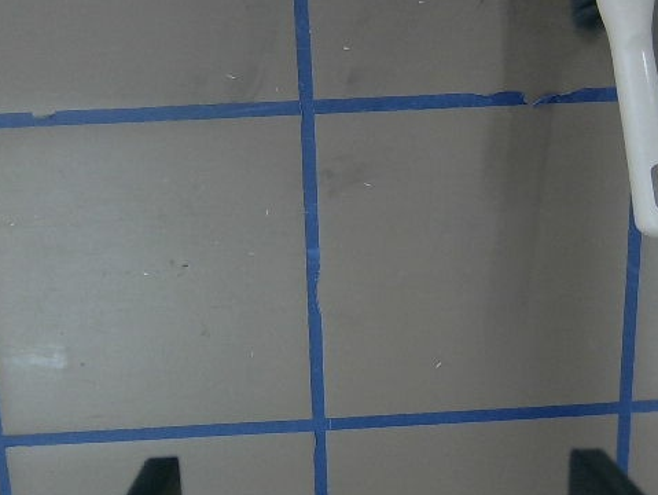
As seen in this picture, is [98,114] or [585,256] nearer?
[98,114]

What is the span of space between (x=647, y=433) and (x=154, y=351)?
388 mm

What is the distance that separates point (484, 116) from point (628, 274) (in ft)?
0.533

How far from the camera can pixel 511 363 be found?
488mm

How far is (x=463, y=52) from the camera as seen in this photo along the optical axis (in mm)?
440

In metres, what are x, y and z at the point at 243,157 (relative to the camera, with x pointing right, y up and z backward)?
(-0.060, 0.063, -0.448)

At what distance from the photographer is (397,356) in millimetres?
483

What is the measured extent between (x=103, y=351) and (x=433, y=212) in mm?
264

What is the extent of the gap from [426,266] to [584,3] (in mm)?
208

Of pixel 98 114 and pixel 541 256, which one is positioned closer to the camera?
pixel 98 114

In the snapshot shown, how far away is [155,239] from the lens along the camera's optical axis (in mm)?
457

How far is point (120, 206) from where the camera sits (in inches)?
17.77

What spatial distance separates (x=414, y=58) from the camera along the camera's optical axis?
17.29 inches

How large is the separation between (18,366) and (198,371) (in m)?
0.133

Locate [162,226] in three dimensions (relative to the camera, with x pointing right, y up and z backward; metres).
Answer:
(-0.119, 0.015, -0.455)

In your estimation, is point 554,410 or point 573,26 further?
point 554,410

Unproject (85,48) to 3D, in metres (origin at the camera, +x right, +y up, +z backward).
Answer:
(-0.165, 0.135, -0.429)

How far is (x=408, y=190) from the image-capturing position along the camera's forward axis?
45.8cm

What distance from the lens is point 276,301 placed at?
1.543 feet

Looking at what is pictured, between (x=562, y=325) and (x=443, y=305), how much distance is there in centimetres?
9.3

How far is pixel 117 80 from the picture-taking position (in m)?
0.434
